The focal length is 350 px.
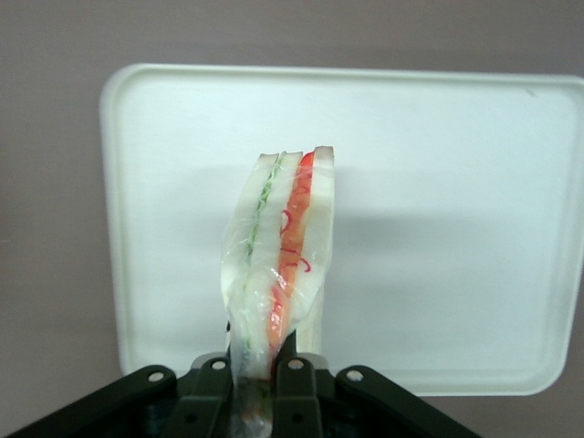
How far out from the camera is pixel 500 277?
0.980ft

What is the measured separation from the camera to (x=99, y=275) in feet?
0.952

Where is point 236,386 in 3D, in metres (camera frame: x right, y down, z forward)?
(-0.020, 0.055, 0.119)

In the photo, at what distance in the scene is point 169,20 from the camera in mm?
258

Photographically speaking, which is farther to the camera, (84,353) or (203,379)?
(84,353)

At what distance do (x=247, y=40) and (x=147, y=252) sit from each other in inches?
7.16

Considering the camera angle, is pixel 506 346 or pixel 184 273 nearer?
pixel 184 273

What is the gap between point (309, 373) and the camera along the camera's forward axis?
0.113 metres

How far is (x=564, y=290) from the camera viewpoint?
0.302 m

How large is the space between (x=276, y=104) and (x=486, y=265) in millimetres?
218

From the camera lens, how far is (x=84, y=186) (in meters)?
0.277

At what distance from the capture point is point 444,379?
314mm

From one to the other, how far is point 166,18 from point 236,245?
208 mm

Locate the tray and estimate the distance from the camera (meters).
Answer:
[474, 182], 0.284 meters

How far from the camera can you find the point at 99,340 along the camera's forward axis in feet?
0.985

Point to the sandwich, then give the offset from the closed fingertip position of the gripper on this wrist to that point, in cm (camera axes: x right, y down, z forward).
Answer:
[278, 265], offset (0.6, -3.7, -2.8)

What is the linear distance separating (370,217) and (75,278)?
0.811 ft

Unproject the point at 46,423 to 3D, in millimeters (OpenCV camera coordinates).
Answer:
(-64, 51, 91)

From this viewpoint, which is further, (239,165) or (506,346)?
(506,346)
